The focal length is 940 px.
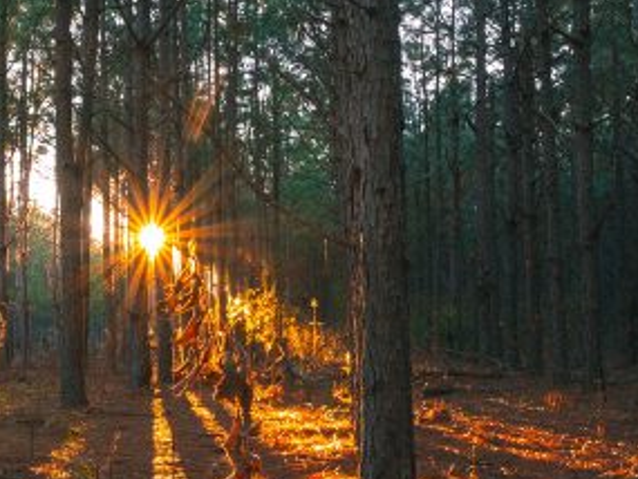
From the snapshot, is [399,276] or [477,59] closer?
[399,276]

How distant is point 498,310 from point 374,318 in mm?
17639

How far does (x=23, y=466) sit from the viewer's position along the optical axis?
718 cm

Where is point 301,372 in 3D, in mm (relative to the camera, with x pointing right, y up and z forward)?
(-362, -2484, 17376)

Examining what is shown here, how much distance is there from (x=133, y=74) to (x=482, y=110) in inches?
255

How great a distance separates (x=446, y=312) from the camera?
1098 inches

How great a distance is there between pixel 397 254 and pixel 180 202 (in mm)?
11908

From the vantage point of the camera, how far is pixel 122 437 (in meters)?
9.55

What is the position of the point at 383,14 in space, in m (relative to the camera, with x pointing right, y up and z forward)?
(0.38, 1.38, 6.05)

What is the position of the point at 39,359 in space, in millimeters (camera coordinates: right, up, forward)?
(-10006, -4272, 32349)

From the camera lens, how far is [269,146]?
104ft

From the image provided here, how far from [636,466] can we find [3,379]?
1618 centimetres

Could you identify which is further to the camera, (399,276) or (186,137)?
(186,137)

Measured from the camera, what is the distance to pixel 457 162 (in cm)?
2334

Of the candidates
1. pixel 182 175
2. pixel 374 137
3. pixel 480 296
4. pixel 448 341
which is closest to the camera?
pixel 374 137

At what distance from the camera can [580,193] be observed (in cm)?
1369

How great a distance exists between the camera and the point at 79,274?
43.6 ft

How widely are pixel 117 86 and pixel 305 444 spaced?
18143mm

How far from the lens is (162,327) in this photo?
18445 mm

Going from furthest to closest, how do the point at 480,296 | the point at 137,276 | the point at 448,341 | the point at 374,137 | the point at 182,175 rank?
the point at 448,341 → the point at 480,296 → the point at 182,175 → the point at 137,276 → the point at 374,137

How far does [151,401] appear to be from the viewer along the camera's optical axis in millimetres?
14611

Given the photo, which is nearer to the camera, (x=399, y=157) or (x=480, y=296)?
(x=399, y=157)

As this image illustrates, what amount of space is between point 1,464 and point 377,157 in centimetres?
393
